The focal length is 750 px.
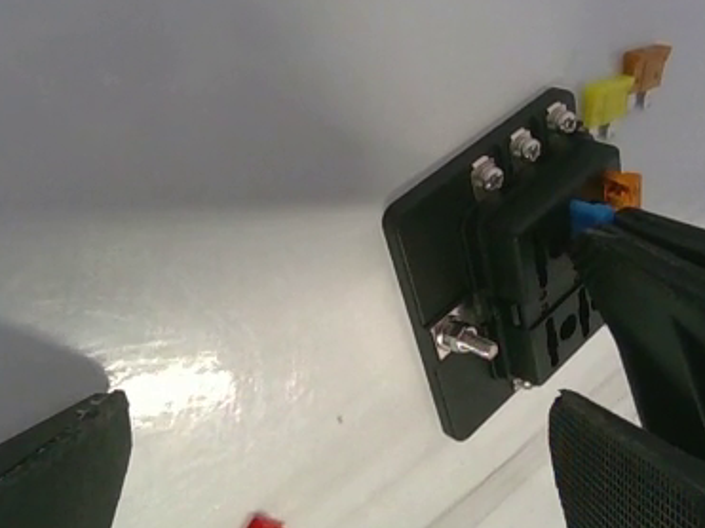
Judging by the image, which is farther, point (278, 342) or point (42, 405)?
point (278, 342)

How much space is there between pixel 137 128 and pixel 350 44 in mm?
50

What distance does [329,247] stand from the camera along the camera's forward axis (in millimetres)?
172

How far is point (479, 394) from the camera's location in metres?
0.22

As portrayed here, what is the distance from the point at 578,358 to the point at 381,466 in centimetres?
9.1

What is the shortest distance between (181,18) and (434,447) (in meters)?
0.14

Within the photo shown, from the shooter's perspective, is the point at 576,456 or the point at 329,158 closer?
the point at 576,456

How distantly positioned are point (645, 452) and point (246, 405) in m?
0.10

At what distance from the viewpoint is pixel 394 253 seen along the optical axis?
18.4cm

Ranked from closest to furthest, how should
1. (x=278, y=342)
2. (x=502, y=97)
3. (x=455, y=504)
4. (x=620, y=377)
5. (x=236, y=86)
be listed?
(x=236, y=86) → (x=278, y=342) → (x=502, y=97) → (x=455, y=504) → (x=620, y=377)

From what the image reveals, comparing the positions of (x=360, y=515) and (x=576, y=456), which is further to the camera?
(x=360, y=515)

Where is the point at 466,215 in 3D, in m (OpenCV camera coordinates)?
(0.029, -0.012, 0.192)

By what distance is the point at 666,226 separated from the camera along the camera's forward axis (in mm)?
184

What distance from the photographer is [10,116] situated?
0.12 metres

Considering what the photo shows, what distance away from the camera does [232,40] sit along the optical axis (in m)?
0.14

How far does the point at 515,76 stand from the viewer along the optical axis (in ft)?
0.64

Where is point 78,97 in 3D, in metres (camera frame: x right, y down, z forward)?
(-0.046, -0.028, 0.127)

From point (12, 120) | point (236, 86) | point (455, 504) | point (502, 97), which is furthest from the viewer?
point (455, 504)

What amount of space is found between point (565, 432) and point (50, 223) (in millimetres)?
100

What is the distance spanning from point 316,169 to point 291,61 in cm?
2.4

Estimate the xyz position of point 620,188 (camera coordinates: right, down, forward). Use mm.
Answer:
(71, -20, 201)

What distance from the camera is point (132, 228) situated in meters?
0.14

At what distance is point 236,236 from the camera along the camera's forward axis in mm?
155
